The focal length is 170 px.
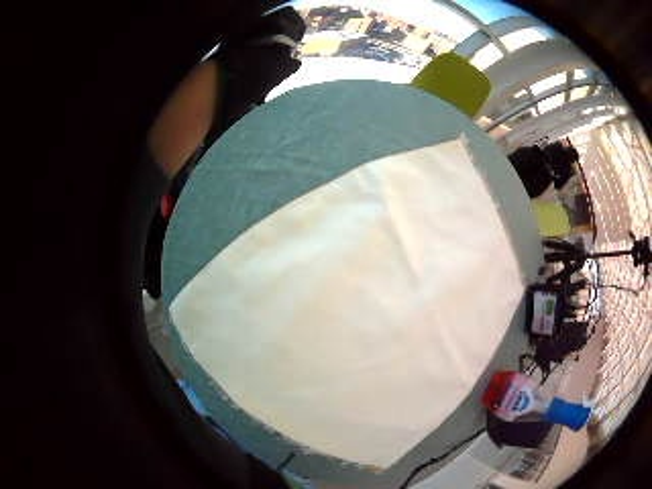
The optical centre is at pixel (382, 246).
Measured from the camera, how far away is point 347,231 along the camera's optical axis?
0.150 m

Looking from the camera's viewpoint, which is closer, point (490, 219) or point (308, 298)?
point (308, 298)

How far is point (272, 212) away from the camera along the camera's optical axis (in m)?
0.138

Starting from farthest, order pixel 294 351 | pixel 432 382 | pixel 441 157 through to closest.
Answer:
pixel 441 157
pixel 432 382
pixel 294 351

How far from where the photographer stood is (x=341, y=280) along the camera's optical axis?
141 millimetres

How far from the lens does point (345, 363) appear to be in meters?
0.127

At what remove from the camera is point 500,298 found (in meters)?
0.232

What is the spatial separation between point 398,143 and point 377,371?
0.931 feet

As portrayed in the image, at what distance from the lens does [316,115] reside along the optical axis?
0.584 ft

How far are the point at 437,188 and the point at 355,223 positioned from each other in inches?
4.79

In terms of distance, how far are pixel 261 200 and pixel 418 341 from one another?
0.221m

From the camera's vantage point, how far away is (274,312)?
11.5cm

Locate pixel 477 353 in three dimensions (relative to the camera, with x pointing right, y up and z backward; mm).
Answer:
(147, -165, -194)

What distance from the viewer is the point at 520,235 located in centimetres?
30.5

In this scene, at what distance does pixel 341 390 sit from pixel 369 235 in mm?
158

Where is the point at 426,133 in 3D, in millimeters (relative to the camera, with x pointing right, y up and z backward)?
(77, 195, -238)

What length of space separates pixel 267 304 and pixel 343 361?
8.4 cm

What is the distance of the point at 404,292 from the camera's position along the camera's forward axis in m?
0.161

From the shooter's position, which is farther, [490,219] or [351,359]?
[490,219]

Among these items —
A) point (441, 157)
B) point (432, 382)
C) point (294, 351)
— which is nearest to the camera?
point (294, 351)

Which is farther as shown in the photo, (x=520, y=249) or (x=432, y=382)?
(x=520, y=249)

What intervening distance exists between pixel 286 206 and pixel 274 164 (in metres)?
0.067

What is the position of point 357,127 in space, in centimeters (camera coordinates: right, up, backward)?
(-3.5, 16.8, -19.4)
